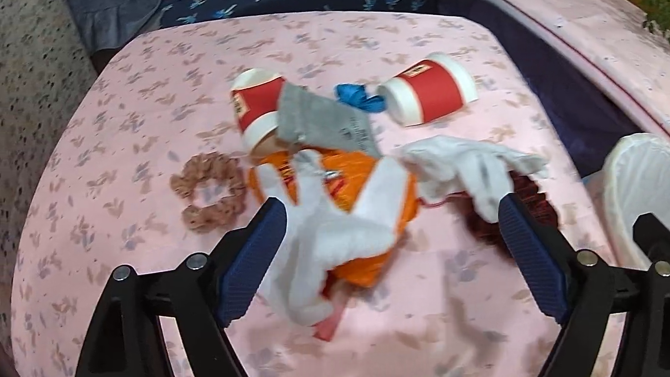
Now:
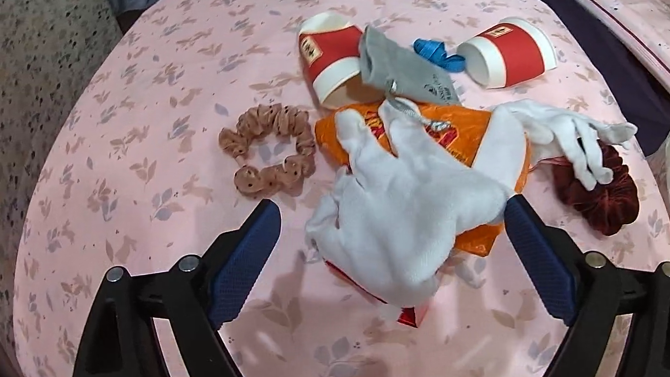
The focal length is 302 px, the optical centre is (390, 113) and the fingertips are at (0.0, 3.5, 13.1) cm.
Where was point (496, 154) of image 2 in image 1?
[376, 200]
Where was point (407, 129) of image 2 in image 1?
[309, 177]
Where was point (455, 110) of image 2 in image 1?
[351, 159]
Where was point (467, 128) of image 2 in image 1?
[355, 176]
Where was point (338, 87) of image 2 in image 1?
[264, 138]
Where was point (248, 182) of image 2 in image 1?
[191, 219]
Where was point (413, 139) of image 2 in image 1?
[311, 187]
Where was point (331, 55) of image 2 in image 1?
[257, 109]
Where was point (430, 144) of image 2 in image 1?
[320, 193]
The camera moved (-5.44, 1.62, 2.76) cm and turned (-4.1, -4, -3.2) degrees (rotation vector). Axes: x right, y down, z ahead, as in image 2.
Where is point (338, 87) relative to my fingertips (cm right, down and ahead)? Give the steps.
Match in image 1: (264, 138)
Lens distortion: too large to triangulate
Depth ≈ 20.9 cm
Right of the camera = (x − centre x) × depth ÷ focal length = (338 − 390) × 20.9 ÷ 302 = -3.6 cm
Down from the camera = (y − centre y) × depth ÷ focal length = (87 − 113) × 20.9 ÷ 302 = -1.8 cm
Offset = (right, down, depth) − fingertips = (-3.6, -1.8, 20.9) − (0.0, 3.5, 13.1) = (-3.6, -5.3, 7.8) cm
Between the fingers? no
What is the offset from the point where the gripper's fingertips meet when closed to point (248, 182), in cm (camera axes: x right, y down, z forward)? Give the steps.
Match in image 1: (191, 219)
Lens distortion: too large to triangulate
Depth ≈ 17.6 cm
Right of the camera ≈ -9.2 cm
Down from the camera ≈ 4.4 cm
Offset = (right, down, depth) − fingertips = (-9.2, 4.4, 17.6) − (0.0, 3.5, 13.1) = (-9.2, 0.9, 4.5) cm
Between the fingers? no
